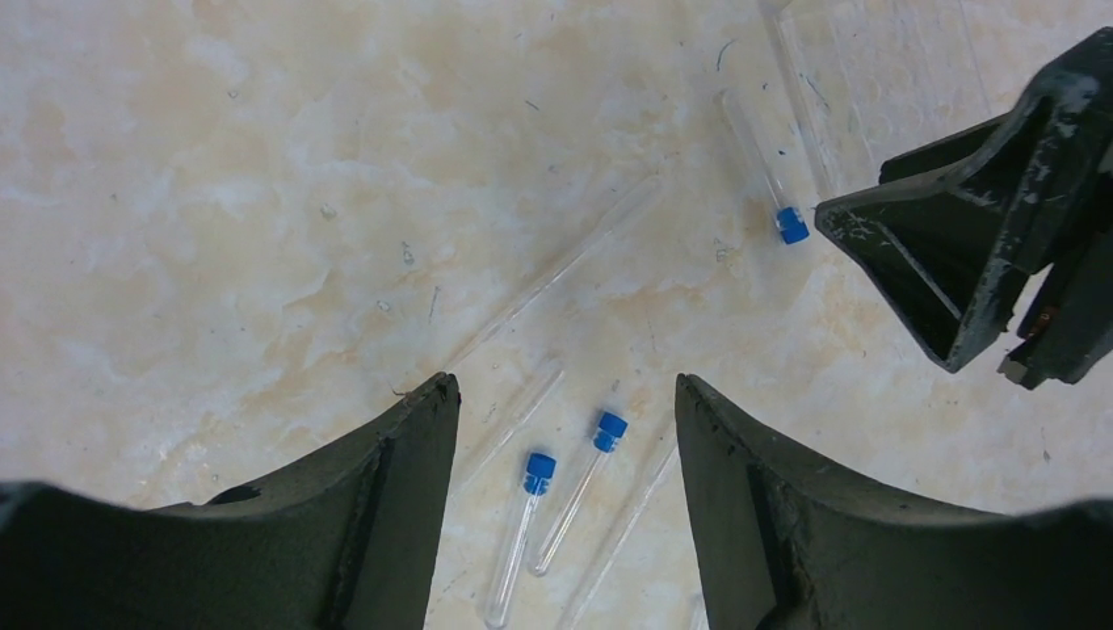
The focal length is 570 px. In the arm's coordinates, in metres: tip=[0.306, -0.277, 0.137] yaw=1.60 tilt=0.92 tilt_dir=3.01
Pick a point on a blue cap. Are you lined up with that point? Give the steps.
Blue cap: at (790, 223)
Spot straight below the gripper: (514, 364)
Offset right in the picture ≈ 0.140 m
Offset up in the picture ≈ 0.070 m
Picture right, in the arm's axes = (cos(yaw), sin(yaw)) = (cos(1.60), sin(1.60)) = (-0.029, 1.000)
Picture up, in the arm's axes = (-sin(yaw), cos(yaw)) = (-1.000, -0.029)
Move = offset right × picture right + offset up × picture up = 0.140 × (-0.029, 1.000) + 0.070 × (-1.000, -0.029) = (-0.074, 0.138) m
New position = tip + move = (0.306, -0.277) + (-0.074, 0.138) = (0.232, -0.139) m
Distance to move = √((-0.074)² + 0.138²) = 0.157 m
Lined up (within 0.02 m)? 0.157 ≥ 0.02, so no
